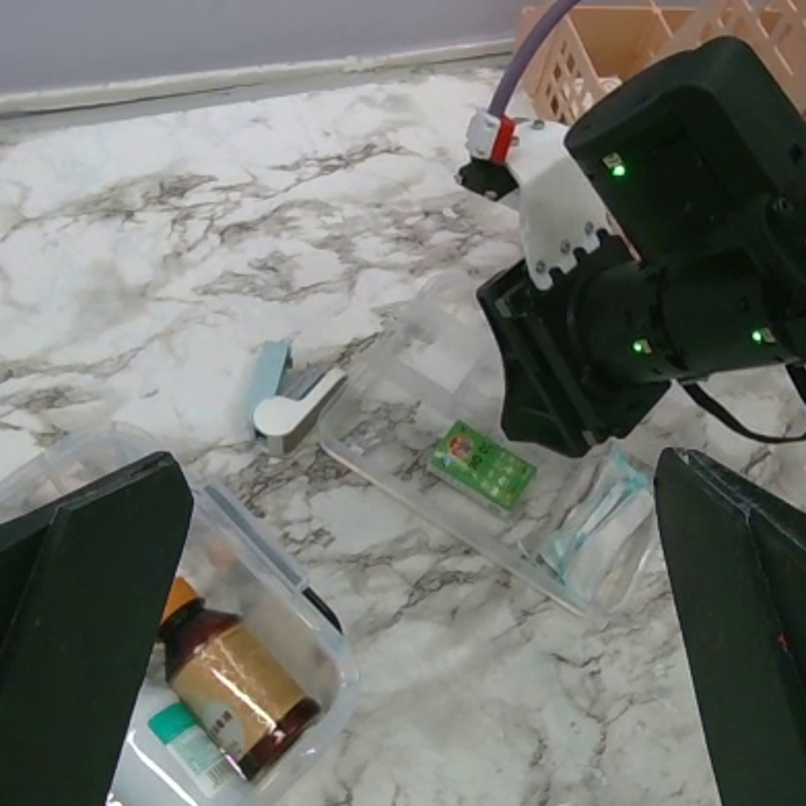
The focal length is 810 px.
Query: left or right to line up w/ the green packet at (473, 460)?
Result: right
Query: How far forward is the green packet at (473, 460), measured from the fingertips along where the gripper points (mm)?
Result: 181 millimetres
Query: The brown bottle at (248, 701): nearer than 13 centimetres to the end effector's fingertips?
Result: no
